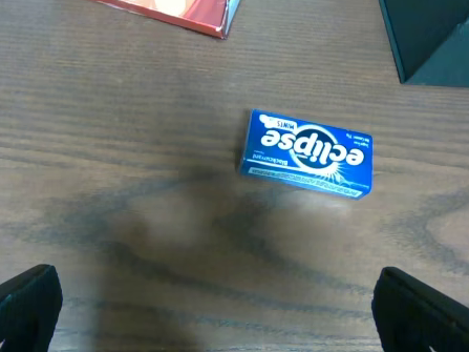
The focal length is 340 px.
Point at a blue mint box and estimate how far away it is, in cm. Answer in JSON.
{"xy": [303, 153], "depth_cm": 19.8}
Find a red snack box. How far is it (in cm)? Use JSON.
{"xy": [192, 0], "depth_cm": 22.7}
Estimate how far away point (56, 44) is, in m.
0.24
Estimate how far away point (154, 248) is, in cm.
19.3
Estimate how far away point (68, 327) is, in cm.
17.3
